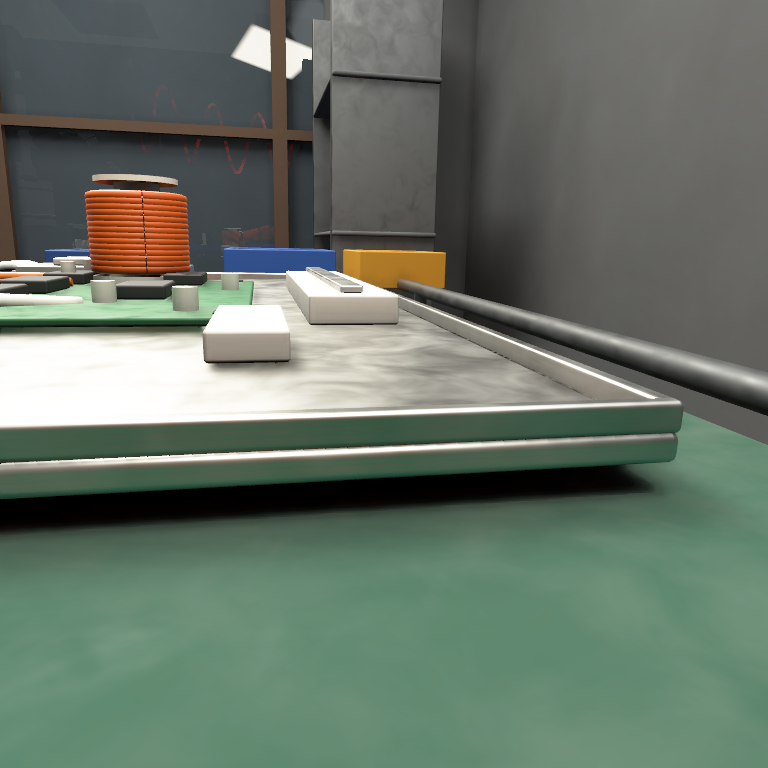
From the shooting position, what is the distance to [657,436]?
26.9cm

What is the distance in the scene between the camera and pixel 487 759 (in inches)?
5.20

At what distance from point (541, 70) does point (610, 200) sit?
0.69 metres

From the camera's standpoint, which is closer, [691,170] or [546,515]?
[546,515]

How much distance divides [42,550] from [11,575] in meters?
0.02

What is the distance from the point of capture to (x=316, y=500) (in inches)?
10.36

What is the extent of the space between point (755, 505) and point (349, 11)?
1.87 m

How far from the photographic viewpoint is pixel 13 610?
0.595ft

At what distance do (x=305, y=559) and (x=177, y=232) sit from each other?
0.81 metres

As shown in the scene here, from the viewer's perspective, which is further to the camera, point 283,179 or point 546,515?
point 283,179

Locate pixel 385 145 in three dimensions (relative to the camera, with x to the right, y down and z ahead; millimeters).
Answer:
(5, -721, 1851)

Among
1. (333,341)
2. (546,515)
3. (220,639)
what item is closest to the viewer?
(220,639)

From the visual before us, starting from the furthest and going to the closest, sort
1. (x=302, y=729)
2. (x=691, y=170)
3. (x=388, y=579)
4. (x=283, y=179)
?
(x=283, y=179) > (x=691, y=170) > (x=388, y=579) > (x=302, y=729)

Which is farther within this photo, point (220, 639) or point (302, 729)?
point (220, 639)

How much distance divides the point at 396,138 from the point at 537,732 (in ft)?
6.23

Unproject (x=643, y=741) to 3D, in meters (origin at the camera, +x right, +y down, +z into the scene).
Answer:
(0.058, 0.081, 0.138)

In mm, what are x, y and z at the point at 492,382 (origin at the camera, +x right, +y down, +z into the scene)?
(65, -1, 364)

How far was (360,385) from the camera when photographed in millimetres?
350

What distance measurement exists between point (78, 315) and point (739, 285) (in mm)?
1248

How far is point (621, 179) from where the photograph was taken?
5.454 feet

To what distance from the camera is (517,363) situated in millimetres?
420

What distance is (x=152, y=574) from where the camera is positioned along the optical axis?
0.664ft

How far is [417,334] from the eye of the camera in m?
0.55
